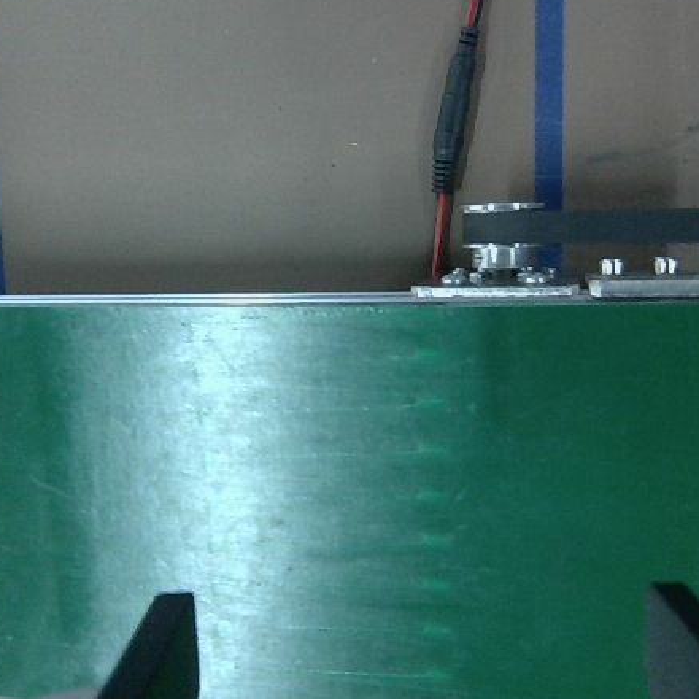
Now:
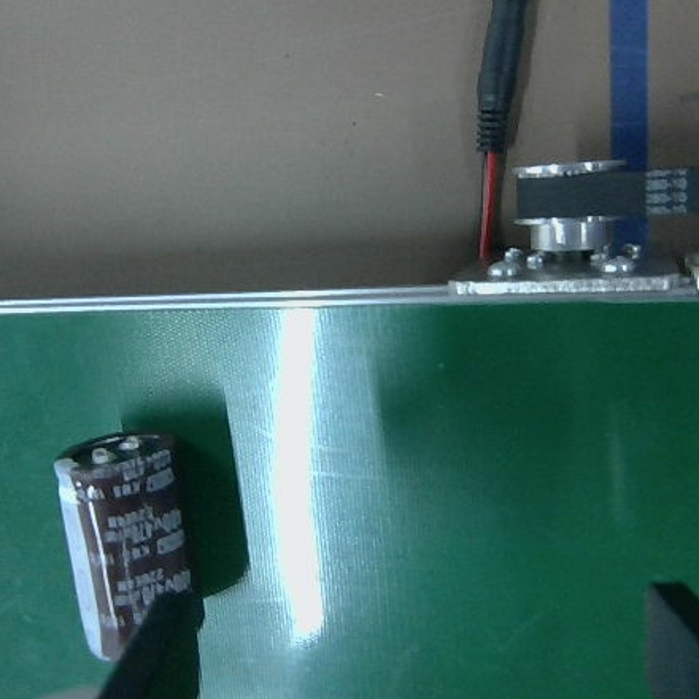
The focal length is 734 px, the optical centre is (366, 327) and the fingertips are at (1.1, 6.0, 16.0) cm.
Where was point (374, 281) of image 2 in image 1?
[351, 287]
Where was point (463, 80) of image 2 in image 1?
[421, 136]
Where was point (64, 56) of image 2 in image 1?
[86, 96]
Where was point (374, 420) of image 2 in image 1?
[348, 400]
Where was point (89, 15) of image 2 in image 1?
[111, 64]
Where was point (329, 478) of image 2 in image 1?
[310, 455]
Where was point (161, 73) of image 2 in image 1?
[171, 116]
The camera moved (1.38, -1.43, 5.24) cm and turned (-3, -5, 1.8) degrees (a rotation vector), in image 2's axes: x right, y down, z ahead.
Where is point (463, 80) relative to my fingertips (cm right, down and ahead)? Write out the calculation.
Match in image 1: (421, 136)
Lens distortion: small
Corrected for the turn = (421, 136) rotated by (3, 5, -1.8) degrees = (481, 89)
Parallax in x = 481 − 463 = 18 px
Pixels from centre = 481 − 366 = 115 px
Depth = (focal length × move right − pixels from centre × move ahead) ÷ parallax = (734 × 1.38 − 115 × 5.24) ÷ 18 = (1012.92 − 602.6) ÷ 18 = 410.32 ÷ 18 = 22.8 cm
Right of the camera = (x − centre x) × depth ÷ focal length = (463 − 366) × 22.8 ÷ 734 = 3.0 cm
Down from the camera = (y − centre y) × depth ÷ focal length = (80 − 327) × 22.8 ÷ 734 = -7.7 cm
Offset = (right, down, depth) − fingertips = (3.0, -7.7, 22.8) − (1.1, 6.0, 16.0) = (1.9, -13.7, 6.8) cm
Is that point where the fingertips would close? no
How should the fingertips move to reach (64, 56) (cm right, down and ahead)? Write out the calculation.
Match in image 1: (86, 96)
Lens distortion: small
Corrected for the turn = (86, 96) rotated by (3, 5, -1.8) degrees = (145, 68)
Parallax in x = 145 − 64 = 81 px
Pixels from centre = 145 − 366 = -221 px
Depth = (focal length × move right − pixels from centre × move ahead) ÷ parallax = (734 × 1.38 − (-221) × 5.24) ÷ 81 = (1012.92 − (-1158.04)) ÷ 81 = 2170.96 ÷ 81 = 26.8 cm
Right of the camera = (x − centre x) × depth ÷ focal length = (64 − 366) × 26.8 ÷ 734 = -11.0 cm
Down from the camera = (y − centre y) × depth ÷ focal length = (56 − 327) × 26.8 ÷ 734 = -9.9 cm
Offset = (right, down, depth) − fingertips = (-11.0, -9.9, 26.8) − (1.1, 6.0, 16.0) = (-12.1, -15.9, 10.8) cm
Is that point where the fingertips would close? no
